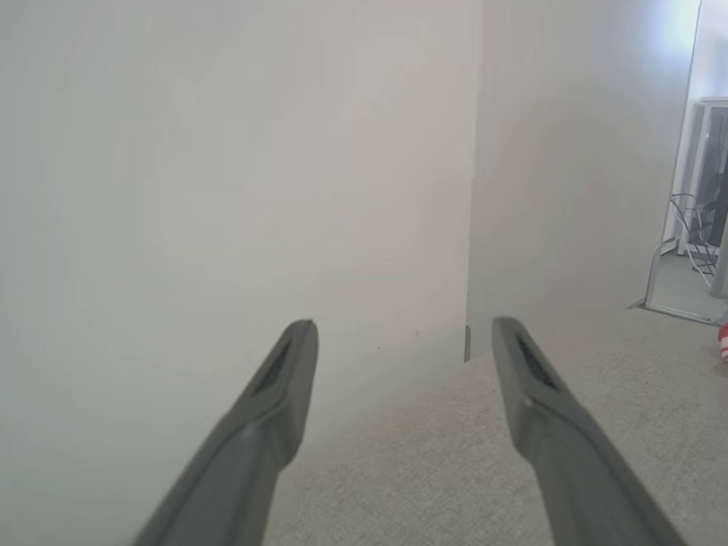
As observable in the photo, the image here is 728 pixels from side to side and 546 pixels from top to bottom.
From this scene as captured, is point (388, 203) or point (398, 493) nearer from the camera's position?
point (398, 493)

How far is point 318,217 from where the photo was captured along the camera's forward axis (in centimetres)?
44.0

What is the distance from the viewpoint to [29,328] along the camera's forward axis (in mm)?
321

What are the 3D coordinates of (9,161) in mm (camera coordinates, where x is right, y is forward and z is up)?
(-221, 287, 70)

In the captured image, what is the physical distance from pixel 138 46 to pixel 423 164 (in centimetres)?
30.3

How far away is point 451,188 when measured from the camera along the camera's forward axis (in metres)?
0.548

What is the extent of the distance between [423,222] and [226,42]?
0.285 meters

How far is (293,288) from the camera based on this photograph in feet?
1.446

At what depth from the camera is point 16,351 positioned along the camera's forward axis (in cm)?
32.0

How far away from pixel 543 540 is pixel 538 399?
177 millimetres

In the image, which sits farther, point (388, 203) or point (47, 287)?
point (388, 203)

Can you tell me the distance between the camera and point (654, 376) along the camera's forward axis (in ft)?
1.067

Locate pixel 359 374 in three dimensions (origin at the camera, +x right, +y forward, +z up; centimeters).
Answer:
(-0.4, 52.1, -11.8)

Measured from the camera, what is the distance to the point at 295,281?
0.440 m

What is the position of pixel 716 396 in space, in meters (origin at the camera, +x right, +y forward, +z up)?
(0.254, 0.290, -0.091)

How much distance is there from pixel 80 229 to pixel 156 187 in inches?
2.29

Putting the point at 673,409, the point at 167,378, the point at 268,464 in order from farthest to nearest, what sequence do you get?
the point at 167,378 > the point at 673,409 > the point at 268,464

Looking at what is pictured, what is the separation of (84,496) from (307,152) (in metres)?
0.339

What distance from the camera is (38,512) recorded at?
352 mm

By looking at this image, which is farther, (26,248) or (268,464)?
(26,248)

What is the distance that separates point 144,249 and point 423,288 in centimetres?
31.9

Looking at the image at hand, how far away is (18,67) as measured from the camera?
27.1cm

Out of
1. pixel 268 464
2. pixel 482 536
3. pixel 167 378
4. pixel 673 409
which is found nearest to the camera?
pixel 268 464
